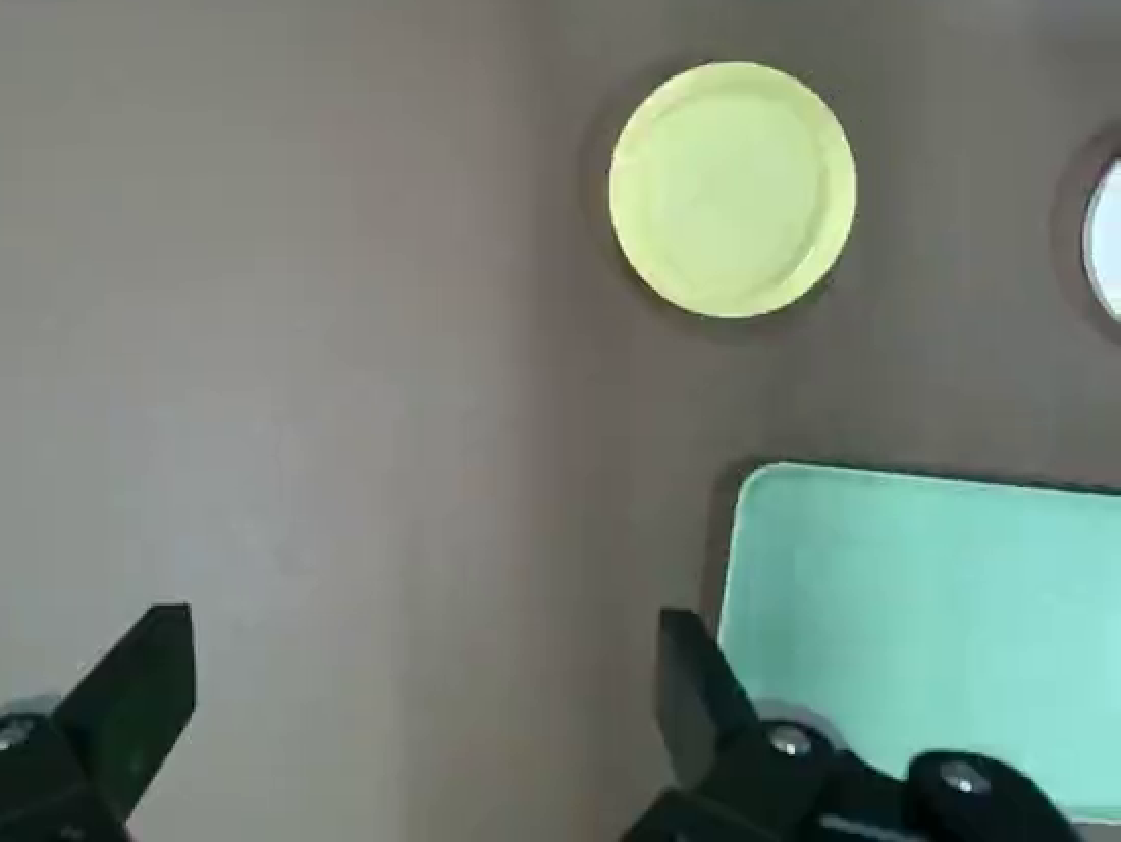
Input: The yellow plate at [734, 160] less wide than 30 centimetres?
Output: Yes.
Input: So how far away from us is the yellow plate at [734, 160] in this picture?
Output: 59.1 centimetres.
